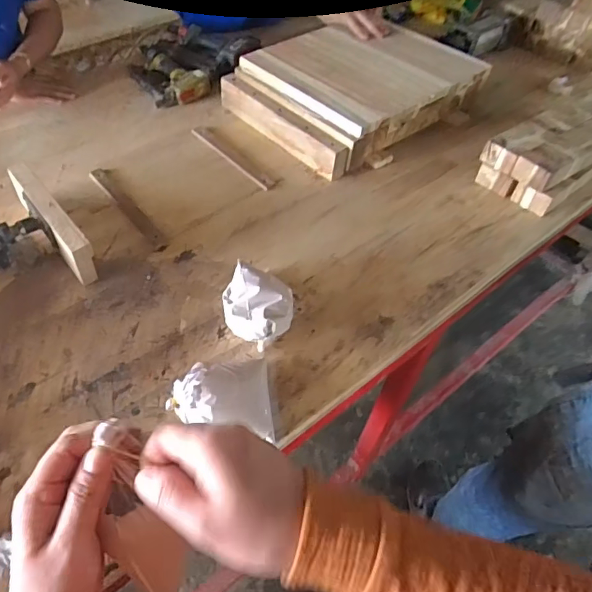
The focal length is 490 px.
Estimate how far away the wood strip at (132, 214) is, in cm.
88.6
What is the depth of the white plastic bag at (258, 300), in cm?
70.3
